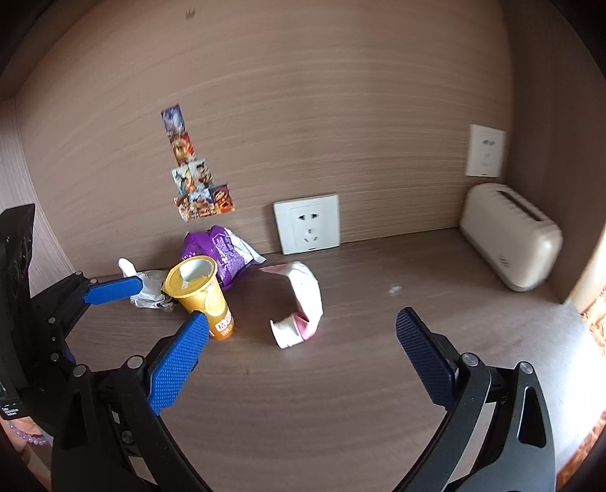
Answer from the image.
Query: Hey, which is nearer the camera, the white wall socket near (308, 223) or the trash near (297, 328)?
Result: trash
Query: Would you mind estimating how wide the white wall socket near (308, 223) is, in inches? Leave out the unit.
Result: 3.4
